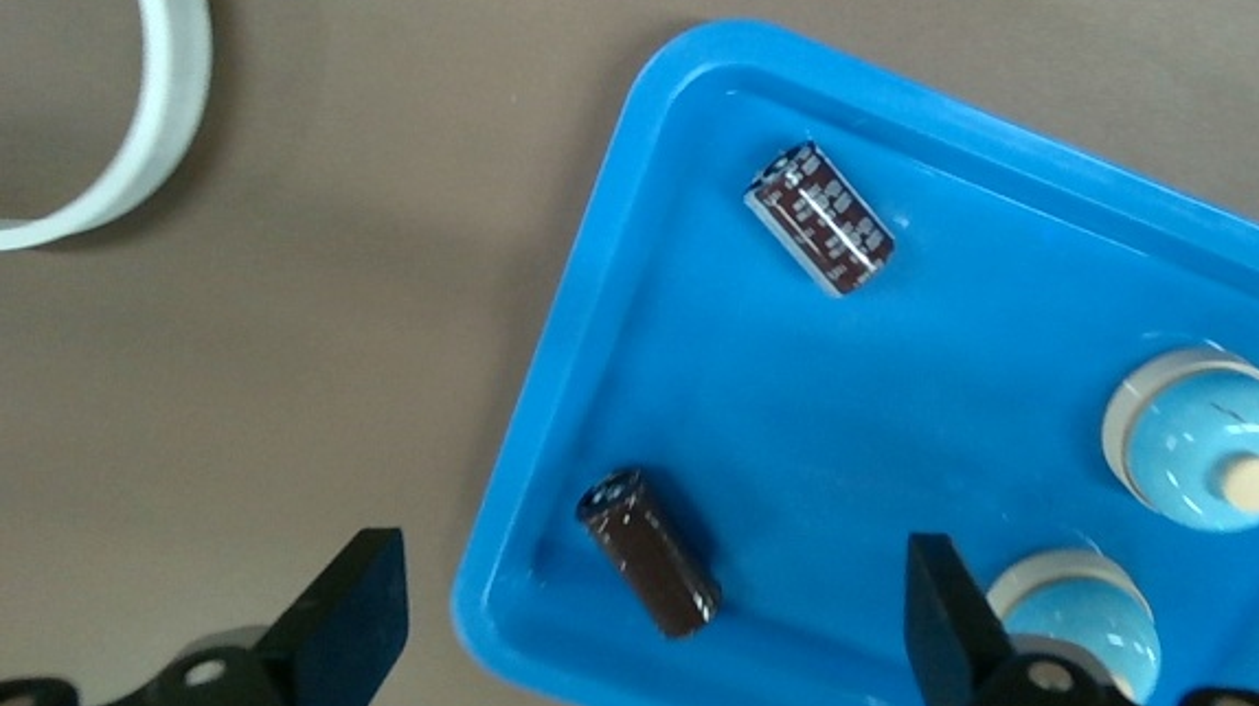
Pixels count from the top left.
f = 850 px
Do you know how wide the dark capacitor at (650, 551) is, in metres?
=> About 0.025 m, judging by the image.
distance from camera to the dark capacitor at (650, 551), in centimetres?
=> It's roughly 31.3 cm from the lens.
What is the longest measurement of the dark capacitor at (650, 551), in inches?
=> Maybe 2.6 in.
